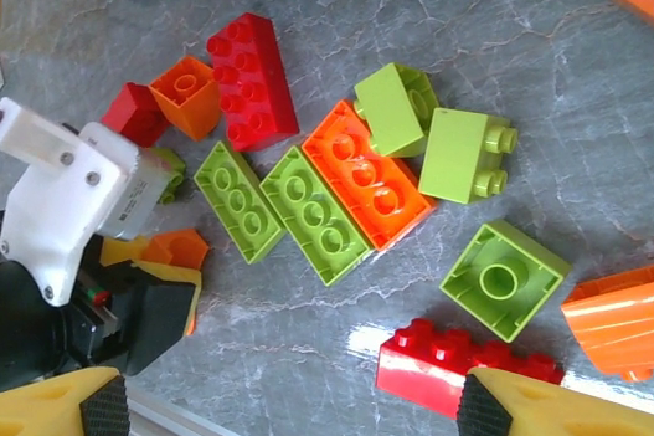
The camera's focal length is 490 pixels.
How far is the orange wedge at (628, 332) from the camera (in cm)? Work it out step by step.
Real size ≈ 3.5 cm
Edge pixels: (617, 273), (637, 381)
Apparent size = √((637 − 617)² + (381 − 273)²) = 110 px
Distance = focal length × real size ÷ apparent size = 490 × 3.5 ÷ 110 = 15.6 cm
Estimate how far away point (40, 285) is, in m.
0.21
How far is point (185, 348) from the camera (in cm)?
32.5
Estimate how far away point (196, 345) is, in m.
0.32
